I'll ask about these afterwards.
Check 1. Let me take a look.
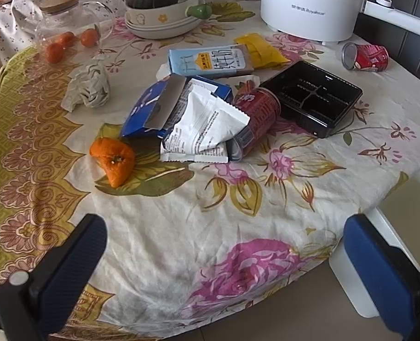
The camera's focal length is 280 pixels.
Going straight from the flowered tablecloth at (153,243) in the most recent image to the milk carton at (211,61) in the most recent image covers 25.6 centimetres.
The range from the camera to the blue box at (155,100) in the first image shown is 31.6 centimetres.
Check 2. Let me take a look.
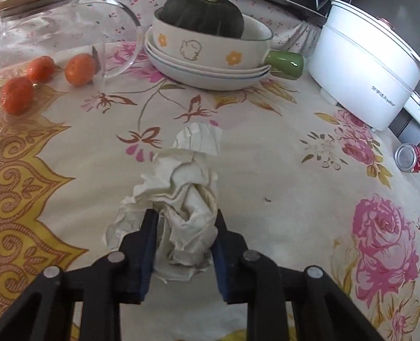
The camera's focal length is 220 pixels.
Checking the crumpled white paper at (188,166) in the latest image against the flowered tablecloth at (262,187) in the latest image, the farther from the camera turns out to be the flowered tablecloth.
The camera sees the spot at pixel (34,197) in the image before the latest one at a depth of 29.2 centimetres.
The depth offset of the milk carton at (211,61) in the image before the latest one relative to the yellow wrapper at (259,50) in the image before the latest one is -6.2 centimetres.
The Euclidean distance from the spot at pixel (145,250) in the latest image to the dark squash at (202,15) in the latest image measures 21.2 centimetres.
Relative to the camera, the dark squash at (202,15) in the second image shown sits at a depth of 17.6 centimetres.
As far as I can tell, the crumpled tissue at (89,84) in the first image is 36.8 centimetres from the camera.
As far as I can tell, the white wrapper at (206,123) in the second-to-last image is 28.3 centimetres from the camera.
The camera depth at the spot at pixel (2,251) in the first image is 24.6 centimetres.
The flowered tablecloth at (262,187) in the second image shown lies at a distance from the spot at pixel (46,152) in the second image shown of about 18.3 centimetres.
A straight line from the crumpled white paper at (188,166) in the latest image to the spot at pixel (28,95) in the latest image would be 19.4 centimetres long.
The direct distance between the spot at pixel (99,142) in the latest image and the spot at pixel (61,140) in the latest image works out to 3.7 centimetres.
